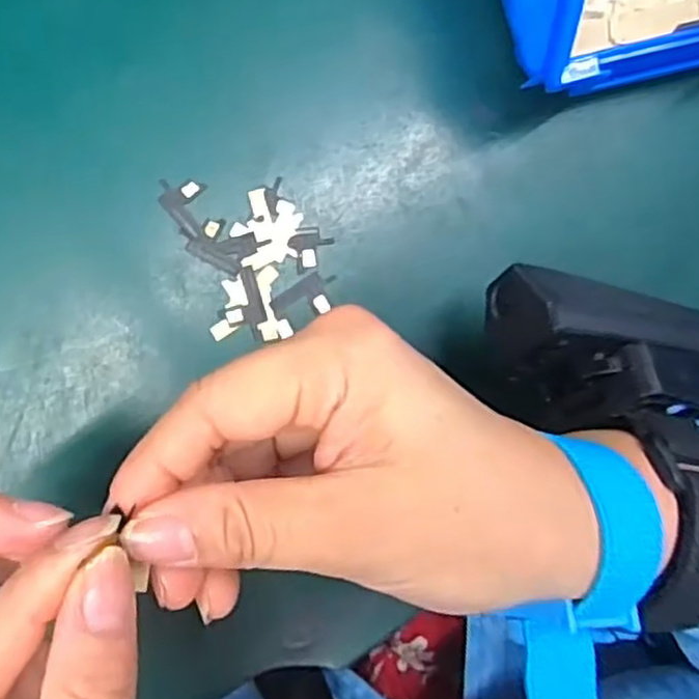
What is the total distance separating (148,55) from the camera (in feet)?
0.837

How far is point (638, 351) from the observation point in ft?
0.713

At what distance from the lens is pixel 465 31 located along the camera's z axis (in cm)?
27.7

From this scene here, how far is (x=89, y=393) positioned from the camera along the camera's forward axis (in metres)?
0.253

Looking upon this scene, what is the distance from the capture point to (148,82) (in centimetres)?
25.6

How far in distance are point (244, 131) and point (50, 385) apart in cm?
11.9

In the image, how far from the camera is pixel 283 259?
264 millimetres

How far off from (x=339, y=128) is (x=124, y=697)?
0.199 meters

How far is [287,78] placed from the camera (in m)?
0.264

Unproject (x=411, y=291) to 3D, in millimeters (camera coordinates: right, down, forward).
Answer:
(19, -24, 274)

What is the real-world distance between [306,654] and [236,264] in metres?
0.138

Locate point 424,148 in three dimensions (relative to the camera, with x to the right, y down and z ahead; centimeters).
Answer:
(2.6, -7.9, 27.4)

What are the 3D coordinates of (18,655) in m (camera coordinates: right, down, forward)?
(-0.072, 0.064, 0.153)

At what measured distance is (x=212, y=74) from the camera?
258mm

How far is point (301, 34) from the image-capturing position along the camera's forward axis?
265 mm
